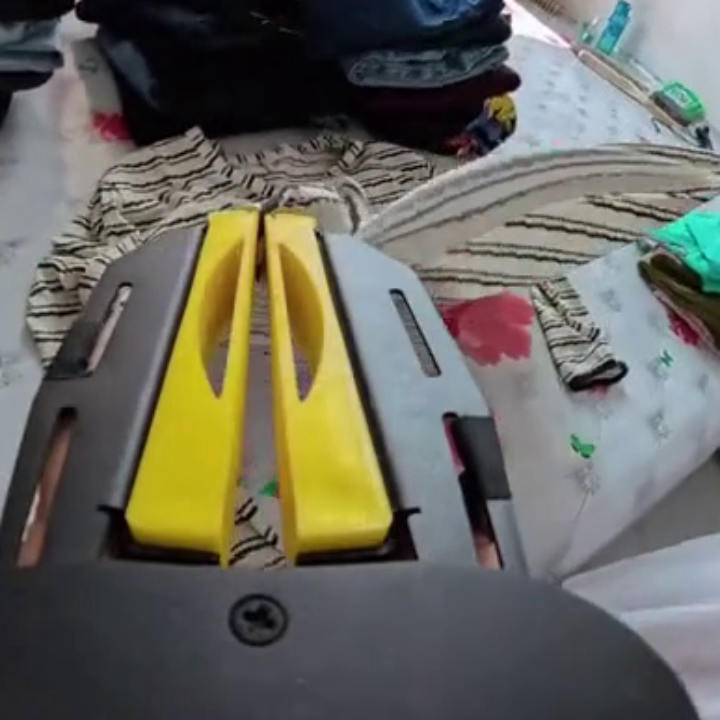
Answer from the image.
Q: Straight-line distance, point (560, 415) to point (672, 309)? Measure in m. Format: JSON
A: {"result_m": 0.477}
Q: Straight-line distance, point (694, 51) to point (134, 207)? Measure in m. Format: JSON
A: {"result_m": 2.304}
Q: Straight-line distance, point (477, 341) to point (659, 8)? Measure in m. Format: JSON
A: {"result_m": 2.081}
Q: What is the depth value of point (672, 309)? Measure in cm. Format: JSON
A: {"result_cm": 97.2}
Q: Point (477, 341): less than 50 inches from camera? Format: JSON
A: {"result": true}
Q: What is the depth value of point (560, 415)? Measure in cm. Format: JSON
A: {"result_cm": 69.9}
